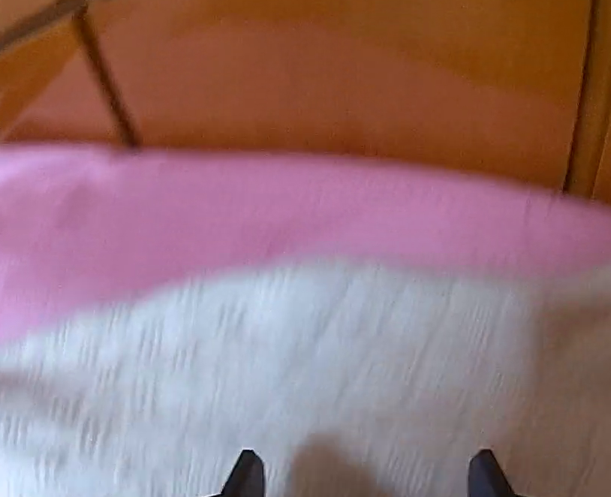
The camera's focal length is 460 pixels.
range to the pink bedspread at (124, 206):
28.2 centimetres
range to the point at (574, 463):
11.0 centimetres
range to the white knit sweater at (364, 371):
15.0 centimetres
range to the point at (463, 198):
21.9 centimetres
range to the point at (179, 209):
26.1 centimetres
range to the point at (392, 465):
12.3 centimetres
